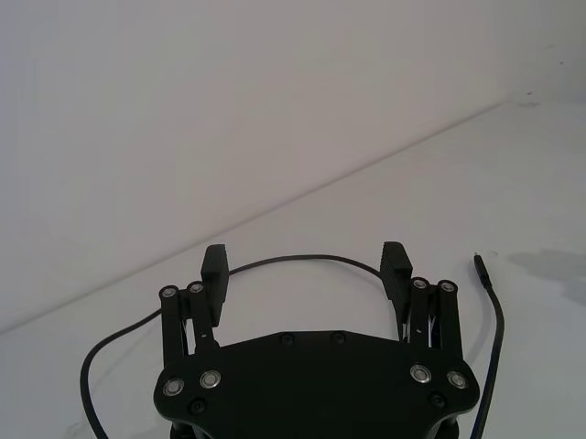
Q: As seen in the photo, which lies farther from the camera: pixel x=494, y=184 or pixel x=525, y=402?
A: pixel x=494, y=184
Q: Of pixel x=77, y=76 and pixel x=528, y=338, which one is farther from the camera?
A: pixel x=77, y=76
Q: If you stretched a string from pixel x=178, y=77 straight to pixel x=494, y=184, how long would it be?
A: 38.1 centimetres
